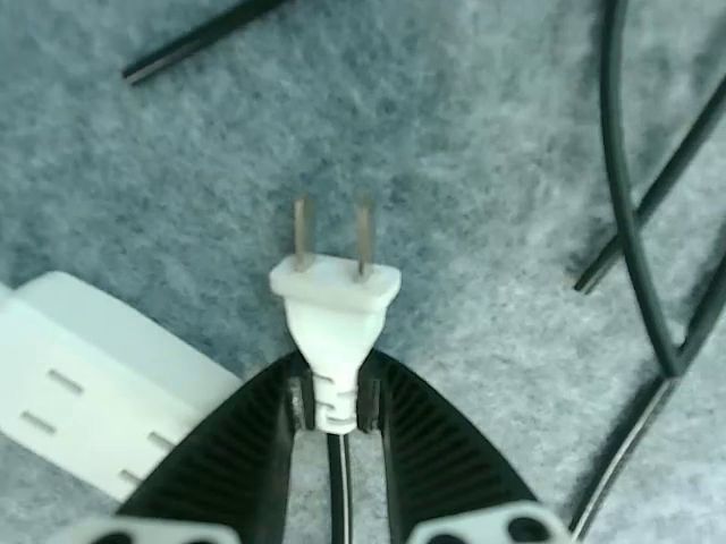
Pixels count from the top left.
the white outlet socket at column 85, row 380 to the spot at pixel column 555, row 400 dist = 97 mm
the spot at pixel column 36, row 296 to the spot at pixel column 228, row 19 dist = 61 mm
the spot at pixel column 570, row 96 to the spot at pixel column 566, row 109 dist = 2 mm
the spot at pixel column 142, row 119 to the spot at pixel column 44, row 383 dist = 54 mm
the spot at pixel column 555, row 400 depth (from camera) = 115 mm
camera range to the white outlet socket at column 85, row 380 = 98 mm
